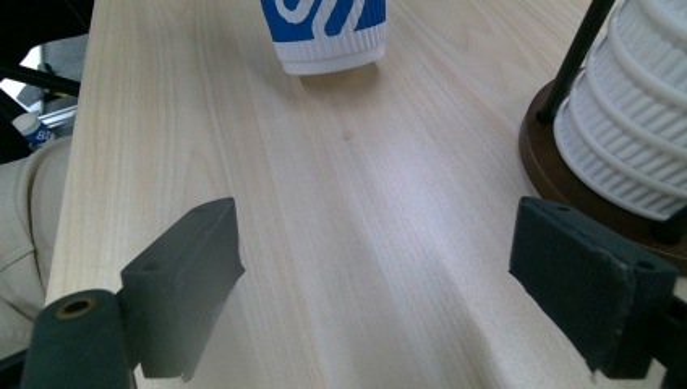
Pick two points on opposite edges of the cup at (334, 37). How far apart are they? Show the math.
Real size ~ 5.6 cm
Endpoints: (273, 37), (384, 37)
Size in pixels = 384 - 273 = 111 px
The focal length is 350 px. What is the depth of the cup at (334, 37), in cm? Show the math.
Distance from the camera = focal length * real size / size in pixels = 350 * 5.6 / 111 = 17.7 cm
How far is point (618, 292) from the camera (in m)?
0.06
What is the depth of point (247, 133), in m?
0.19
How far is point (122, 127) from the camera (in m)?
0.20
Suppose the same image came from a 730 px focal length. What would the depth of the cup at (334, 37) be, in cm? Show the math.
Distance from the camera = focal length * real size / size in pixels = 730 * 5.6 / 111 = 36.8 cm
